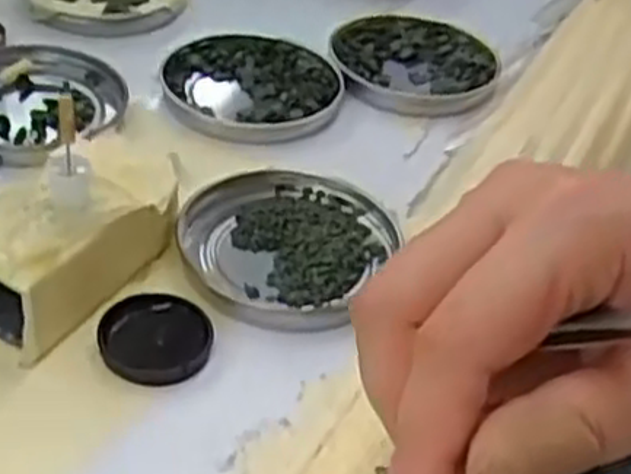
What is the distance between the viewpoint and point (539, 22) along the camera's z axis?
0.547 metres

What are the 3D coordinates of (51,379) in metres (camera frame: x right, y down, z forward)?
(-0.081, 0.044, 0.318)

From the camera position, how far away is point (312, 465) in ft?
0.996

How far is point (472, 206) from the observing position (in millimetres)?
243

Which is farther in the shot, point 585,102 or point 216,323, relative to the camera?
point 585,102

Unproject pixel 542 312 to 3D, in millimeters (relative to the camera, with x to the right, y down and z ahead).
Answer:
(48, 16, 220)

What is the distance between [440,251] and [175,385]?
0.118m

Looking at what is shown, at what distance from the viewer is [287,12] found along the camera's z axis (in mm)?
577

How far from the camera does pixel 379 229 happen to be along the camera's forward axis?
1.271 feet

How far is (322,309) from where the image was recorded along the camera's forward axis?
0.351 metres

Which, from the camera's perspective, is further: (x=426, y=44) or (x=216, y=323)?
(x=426, y=44)

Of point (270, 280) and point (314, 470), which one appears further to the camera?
point (270, 280)

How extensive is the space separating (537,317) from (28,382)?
0.167m

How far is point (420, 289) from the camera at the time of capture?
229 mm

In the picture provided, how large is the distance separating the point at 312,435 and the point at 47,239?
10.1cm

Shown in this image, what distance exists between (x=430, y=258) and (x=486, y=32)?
32.5 centimetres

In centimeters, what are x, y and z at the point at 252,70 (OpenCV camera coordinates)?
(-2.9, -7.6, 47.1)

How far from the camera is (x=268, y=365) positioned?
12.98 inches

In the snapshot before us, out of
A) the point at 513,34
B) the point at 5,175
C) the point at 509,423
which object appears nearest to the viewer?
the point at 509,423

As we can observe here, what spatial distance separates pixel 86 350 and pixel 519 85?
9.78 inches

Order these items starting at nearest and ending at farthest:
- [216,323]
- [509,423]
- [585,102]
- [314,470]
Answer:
[509,423] → [314,470] → [216,323] → [585,102]

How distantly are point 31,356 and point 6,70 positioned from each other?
0.174 meters

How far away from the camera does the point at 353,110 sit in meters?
0.461
